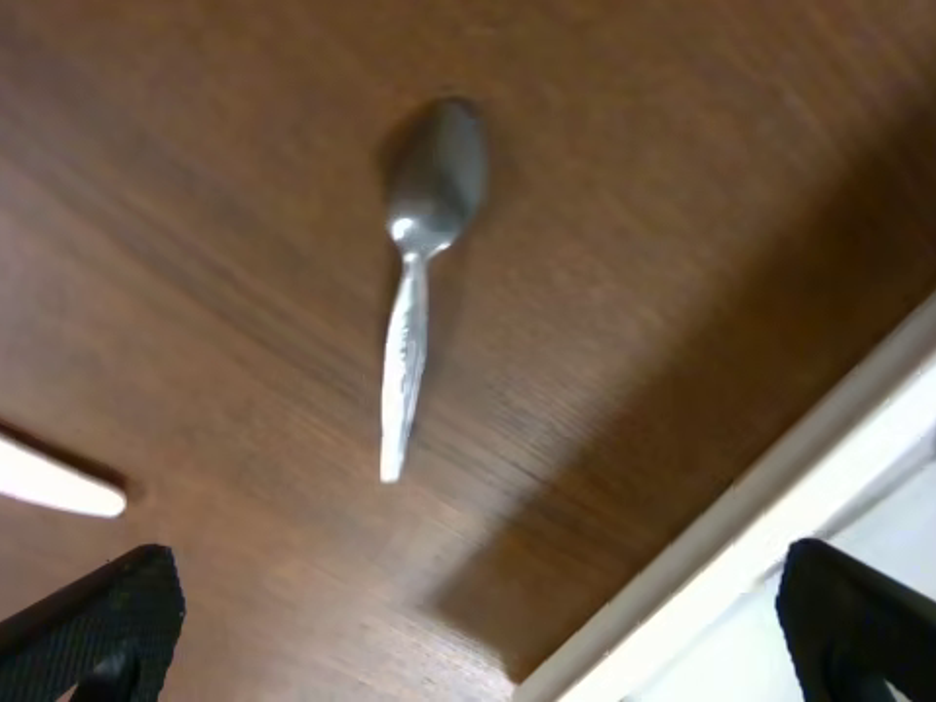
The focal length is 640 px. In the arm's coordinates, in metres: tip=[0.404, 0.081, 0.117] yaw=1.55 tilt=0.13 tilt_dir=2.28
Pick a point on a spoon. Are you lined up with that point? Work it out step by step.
Spoon: at (416, 273)
Spot straight below the gripper: (446, 317)
Gap right in the image ≈ -0.009 m
Gap up in the image ≈ 0.015 m
Image right, in the arm's axes = (cos(yaw), sin(yaw)) = (cos(1.55), sin(1.55)) = (0.021, 1.000)
Image up, in the arm's axes = (-sin(yaw), cos(yaw)) = (-1.000, 0.021)
Move = gap right × image right + gap up × image up = -0.009 × (0.021, 1.000) + 0.015 × (-1.000, 0.021) = (-0.015, -0.009) m
New position = tip + move = (0.404, 0.081) + (-0.015, -0.009) = (0.389, 0.072) m
Distance to move = √((-0.015)² + (-0.009)²) = 0.017 m
Lined up (within 0.02 m)? 0.017 < 0.02, so yes
